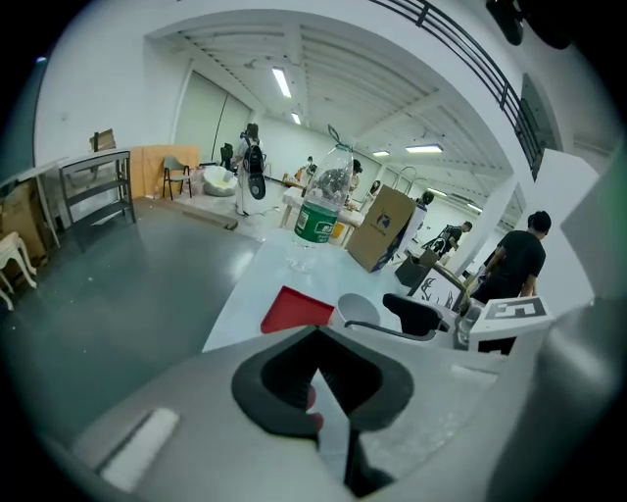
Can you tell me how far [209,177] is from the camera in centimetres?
252.6

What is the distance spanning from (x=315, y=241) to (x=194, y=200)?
10.109 ft

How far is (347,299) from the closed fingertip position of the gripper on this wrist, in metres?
0.124

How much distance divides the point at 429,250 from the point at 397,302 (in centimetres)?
44.9

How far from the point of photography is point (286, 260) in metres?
0.386

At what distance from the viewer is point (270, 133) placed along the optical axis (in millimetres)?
4064

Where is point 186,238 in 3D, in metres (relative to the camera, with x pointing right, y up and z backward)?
(-1.253, 0.135, -1.175)

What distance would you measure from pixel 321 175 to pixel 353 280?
0.966 ft

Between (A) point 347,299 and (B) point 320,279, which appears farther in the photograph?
(B) point 320,279

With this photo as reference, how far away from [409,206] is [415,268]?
0.244 meters

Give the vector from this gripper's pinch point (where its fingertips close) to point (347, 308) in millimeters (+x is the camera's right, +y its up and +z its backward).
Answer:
(44, -37, -119)

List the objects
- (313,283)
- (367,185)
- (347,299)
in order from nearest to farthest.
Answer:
(347,299), (313,283), (367,185)

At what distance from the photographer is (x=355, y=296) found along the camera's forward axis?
0.748 ft

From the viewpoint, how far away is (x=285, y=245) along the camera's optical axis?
17.43 inches

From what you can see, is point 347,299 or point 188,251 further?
point 188,251

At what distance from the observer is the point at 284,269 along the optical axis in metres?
0.355

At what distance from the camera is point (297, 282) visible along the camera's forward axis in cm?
33.2

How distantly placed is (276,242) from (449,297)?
54.5cm

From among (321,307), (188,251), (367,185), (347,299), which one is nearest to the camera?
(347,299)

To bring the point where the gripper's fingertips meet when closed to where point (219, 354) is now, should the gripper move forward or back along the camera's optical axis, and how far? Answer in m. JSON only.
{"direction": "back", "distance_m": 0.051}

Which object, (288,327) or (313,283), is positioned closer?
(288,327)

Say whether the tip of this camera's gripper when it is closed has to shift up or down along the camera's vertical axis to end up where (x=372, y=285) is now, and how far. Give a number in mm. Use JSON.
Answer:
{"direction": "down", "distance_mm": 50}

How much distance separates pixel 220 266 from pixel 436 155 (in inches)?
180.51

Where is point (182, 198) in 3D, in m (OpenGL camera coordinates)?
(-2.447, 1.002, -2.104)

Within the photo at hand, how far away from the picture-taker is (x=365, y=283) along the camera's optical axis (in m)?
0.430

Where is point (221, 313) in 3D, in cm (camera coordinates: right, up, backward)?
(-14.8, -9.6, -20.2)

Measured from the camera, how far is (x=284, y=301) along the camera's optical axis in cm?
27.2
